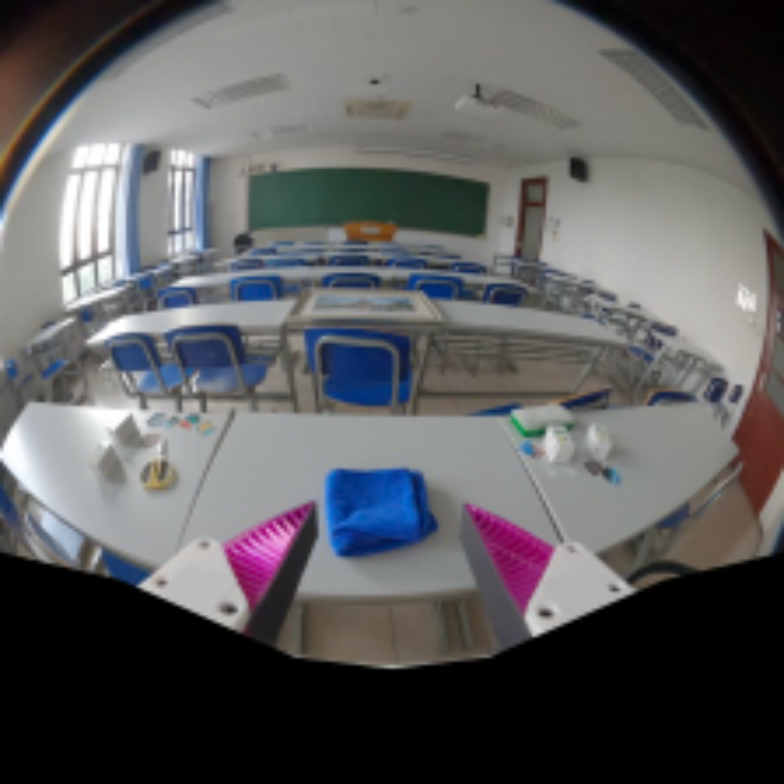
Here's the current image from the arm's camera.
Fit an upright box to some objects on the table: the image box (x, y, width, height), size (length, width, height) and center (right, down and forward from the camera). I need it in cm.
- blue towel: [326, 469, 112, 87], [15.1, 14.1, 5.2], [-2.2, 17.1, 43.0] cm

